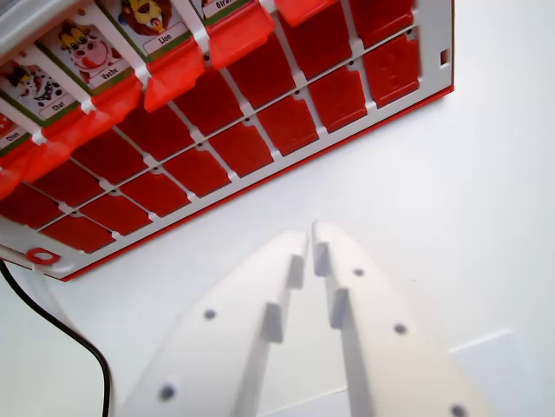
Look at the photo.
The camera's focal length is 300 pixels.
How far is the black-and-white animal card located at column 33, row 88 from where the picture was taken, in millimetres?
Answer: Depth: 136 millimetres.
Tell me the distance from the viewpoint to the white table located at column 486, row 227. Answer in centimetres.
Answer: Maybe 18 centimetres.
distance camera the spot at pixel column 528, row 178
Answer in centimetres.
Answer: Close to 18 centimetres.
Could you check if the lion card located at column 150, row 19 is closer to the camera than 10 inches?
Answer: Yes
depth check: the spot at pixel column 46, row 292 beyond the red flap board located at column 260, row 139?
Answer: Yes
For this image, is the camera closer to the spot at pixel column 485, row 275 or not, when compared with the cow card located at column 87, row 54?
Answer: No
